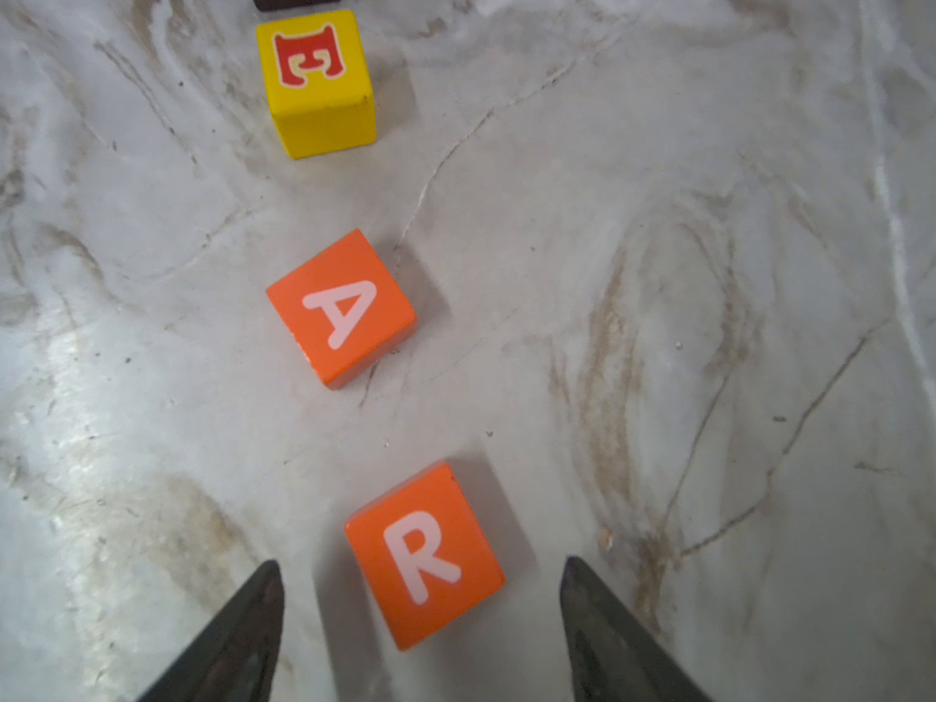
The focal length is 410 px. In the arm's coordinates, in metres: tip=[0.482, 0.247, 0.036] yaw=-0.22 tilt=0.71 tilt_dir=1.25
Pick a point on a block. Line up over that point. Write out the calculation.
Block: pixel (342, 306)
Spot straight below the gripper: (425, 579)
Error right in the picture ≈ -0.022 m
Error up in the picture ≈ 0.062 m
Picture right, in the arm's axes = (cos(yaw), sin(yaw)) = (cos(-0.22), sin(-0.22)) = (0.976, -0.218)
Picture up, in the arm's axes = (-sin(yaw), cos(yaw)) = (0.218, 0.976)
Move = error right × picture right + error up × picture up = -0.022 × (0.976, -0.218) + 0.062 × (0.218, 0.976) = (-0.008, 0.065) m
New position = tip + move = (0.482, 0.247) + (-0.008, 0.065) = (0.474, 0.312) m
Length of the move = √((-0.008)² + 0.065²) = 0.065 m
Lined up before moving (within 0.02 m)? 0.065 ≥ 0.02, so no
